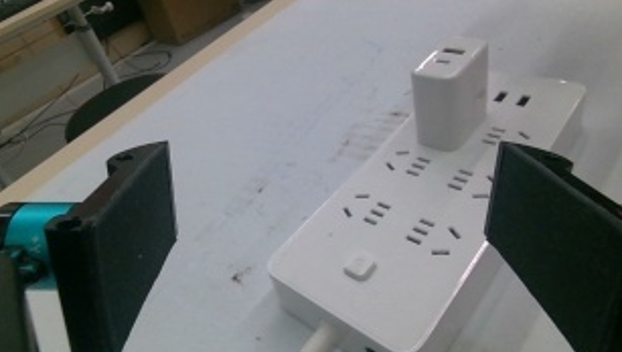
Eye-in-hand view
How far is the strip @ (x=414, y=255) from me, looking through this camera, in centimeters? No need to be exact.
Depth: 21 cm.
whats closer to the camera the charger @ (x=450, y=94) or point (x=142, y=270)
Point (x=142, y=270) is in front.
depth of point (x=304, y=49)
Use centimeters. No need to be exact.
About 49 cm.
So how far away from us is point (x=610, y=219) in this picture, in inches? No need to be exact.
About 3 in.
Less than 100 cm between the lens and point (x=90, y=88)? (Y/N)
N
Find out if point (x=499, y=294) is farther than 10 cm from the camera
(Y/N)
Y
